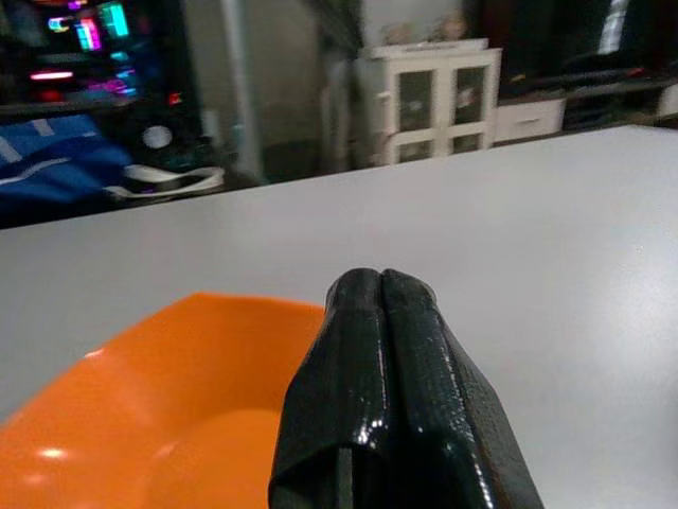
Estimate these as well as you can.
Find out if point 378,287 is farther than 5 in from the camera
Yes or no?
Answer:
No.
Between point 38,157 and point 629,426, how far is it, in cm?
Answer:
It's about 78.0 cm.
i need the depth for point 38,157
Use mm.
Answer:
It's roughly 646 mm from the lens.
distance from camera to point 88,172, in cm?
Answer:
The depth is 70.3 cm.
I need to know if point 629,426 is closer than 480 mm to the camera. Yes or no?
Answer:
Yes.
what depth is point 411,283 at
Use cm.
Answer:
Point 411,283 sits about 8.5 cm away.
